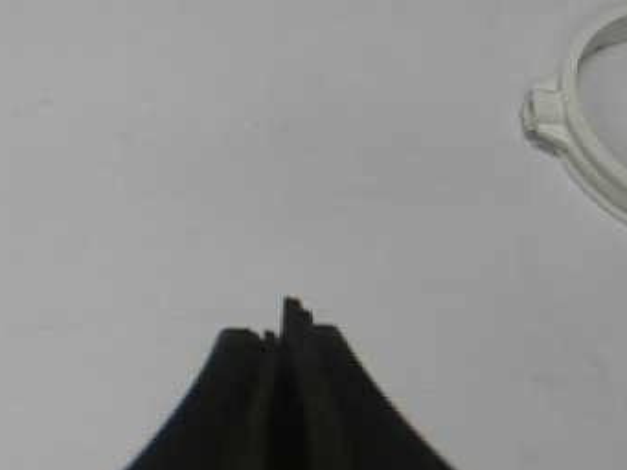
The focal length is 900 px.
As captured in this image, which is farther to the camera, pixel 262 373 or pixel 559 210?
pixel 559 210

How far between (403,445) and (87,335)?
249 mm

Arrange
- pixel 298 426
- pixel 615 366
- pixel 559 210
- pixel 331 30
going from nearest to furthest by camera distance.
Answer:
pixel 298 426 → pixel 615 366 → pixel 559 210 → pixel 331 30

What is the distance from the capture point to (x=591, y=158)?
373mm

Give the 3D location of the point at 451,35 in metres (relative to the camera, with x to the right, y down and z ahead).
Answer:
(0.064, -0.093, 0.417)

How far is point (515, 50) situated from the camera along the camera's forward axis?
0.42 m

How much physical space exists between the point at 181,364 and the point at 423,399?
87 millimetres

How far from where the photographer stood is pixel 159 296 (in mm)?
334

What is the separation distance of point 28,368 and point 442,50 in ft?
0.75

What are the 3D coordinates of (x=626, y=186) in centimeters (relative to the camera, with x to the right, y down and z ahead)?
(12.4, -2.0, 36.6)

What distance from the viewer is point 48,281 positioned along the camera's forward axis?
0.33 metres

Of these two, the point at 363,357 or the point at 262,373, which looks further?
the point at 363,357

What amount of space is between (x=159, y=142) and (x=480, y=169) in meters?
0.14

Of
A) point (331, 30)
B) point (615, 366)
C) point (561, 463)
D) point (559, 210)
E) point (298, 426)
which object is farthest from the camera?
point (331, 30)

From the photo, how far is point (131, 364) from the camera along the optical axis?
320 millimetres

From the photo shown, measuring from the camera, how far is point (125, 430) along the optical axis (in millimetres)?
308

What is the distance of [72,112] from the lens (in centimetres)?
37.0

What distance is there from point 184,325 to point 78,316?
39 mm

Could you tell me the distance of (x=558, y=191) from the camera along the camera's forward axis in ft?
1.25

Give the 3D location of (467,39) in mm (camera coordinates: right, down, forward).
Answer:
(72, -91, 418)

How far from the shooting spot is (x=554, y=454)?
0.32m

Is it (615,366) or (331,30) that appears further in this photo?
(331,30)
